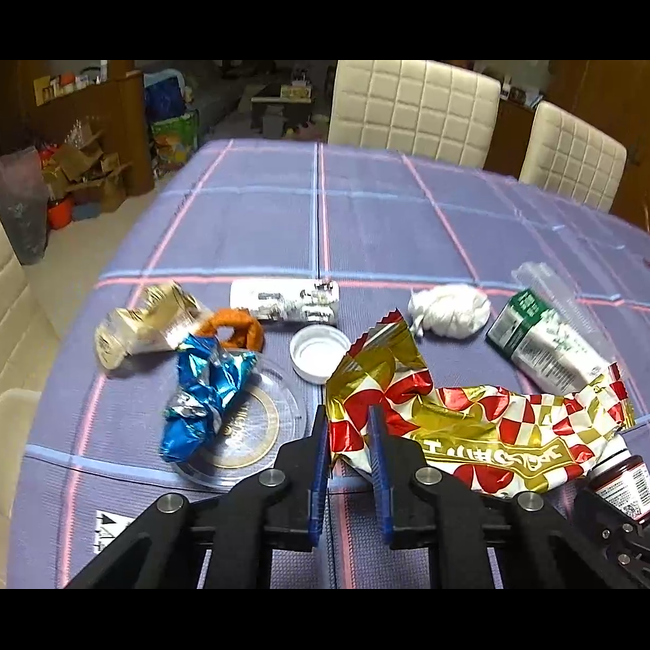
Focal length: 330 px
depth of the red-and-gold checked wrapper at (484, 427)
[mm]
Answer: 136 millimetres
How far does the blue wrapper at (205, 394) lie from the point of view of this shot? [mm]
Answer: 162 millimetres
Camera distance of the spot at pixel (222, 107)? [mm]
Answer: 3126 millimetres
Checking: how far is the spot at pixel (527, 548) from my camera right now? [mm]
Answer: 46 millimetres
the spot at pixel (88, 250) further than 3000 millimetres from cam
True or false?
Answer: False
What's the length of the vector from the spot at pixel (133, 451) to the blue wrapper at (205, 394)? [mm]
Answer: 63 millimetres
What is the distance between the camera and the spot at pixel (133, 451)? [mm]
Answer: 161 millimetres
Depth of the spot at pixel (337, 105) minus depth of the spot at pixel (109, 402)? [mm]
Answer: 438 millimetres
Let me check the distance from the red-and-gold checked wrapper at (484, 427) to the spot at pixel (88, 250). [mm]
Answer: 2025 millimetres
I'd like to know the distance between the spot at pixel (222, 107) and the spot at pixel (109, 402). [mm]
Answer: 4047 millimetres
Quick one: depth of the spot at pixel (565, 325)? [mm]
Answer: 214 millimetres
